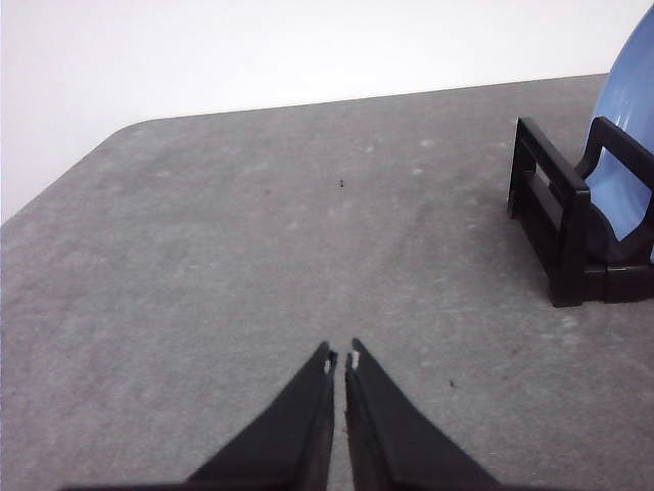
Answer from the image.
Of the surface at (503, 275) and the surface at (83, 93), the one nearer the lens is the surface at (503, 275).
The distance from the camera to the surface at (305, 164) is 51.5 centimetres.
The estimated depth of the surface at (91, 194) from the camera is 50.9 centimetres.
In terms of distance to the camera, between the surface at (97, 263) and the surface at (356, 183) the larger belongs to the surface at (356, 183).
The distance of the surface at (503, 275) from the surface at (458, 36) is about 44.6 centimetres.
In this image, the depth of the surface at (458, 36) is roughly 63.9 centimetres.
